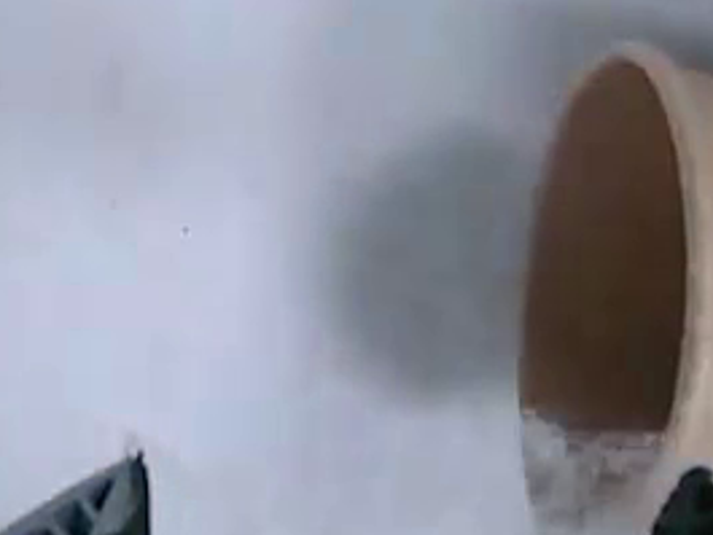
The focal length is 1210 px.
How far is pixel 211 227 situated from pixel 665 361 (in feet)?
0.260

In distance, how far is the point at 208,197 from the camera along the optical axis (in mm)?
214

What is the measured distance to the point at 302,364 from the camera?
219 millimetres

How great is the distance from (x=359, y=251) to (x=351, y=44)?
0.036 metres

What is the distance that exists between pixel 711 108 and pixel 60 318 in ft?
0.392

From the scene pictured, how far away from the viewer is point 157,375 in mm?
219

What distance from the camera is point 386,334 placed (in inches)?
8.56

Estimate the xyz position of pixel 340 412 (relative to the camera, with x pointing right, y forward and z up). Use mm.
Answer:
(-3, 220, -26)

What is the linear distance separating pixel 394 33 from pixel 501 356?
2.33 inches

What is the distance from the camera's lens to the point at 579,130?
7.51 inches

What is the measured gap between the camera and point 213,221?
215mm

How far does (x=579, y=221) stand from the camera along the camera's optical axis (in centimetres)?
19.8

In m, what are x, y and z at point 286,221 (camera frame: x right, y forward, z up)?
(-0.012, 0.215, 0.008)

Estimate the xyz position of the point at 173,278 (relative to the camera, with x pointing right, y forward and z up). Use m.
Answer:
(-0.033, 0.217, -0.002)

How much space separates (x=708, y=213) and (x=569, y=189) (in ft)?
0.177

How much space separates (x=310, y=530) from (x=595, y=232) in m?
0.075

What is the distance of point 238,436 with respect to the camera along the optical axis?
22.1 centimetres

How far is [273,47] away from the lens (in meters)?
0.210
